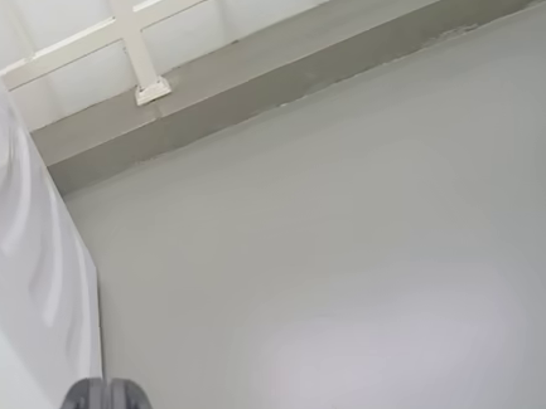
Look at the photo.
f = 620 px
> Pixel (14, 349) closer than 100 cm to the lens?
Yes.
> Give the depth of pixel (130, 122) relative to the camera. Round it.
Approx. 114 cm.
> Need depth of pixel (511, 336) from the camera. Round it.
Approx. 64 cm.
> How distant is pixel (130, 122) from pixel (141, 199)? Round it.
Approx. 15 cm.
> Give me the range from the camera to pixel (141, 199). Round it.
Approx. 109 cm.
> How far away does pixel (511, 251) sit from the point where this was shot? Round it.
Approx. 74 cm.
